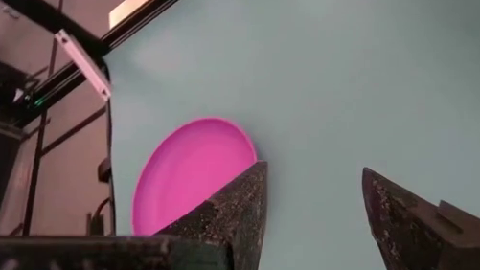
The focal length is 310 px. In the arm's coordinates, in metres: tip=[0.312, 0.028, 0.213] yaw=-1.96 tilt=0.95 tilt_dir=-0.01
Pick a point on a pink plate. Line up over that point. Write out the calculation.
Pink plate: pixel (189, 180)
Spot straight below the gripper: (404, 242)
Error right in the picture ≈ -0.262 m
Error up in the picture ≈ 0.091 m
Picture right, in the arm's axes = (cos(yaw), sin(yaw)) = (cos(-1.96), sin(-1.96)) = (-0.379, -0.925)
Picture up, in the arm's axes = (-sin(yaw), cos(yaw)) = (0.925, -0.379)
Move = error right × picture right + error up × picture up = -0.262 × (-0.379, -0.925) + 0.091 × (0.925, -0.379) = (0.183, 0.208) m
Target = tip + move = (0.312, 0.028) + (0.183, 0.208) = (0.495, 0.236) m
Length of the move = √(0.183² + 0.208²) = 0.277 m
Lined up before the move (within 0.02 m)? 0.277 ≥ 0.02, so no
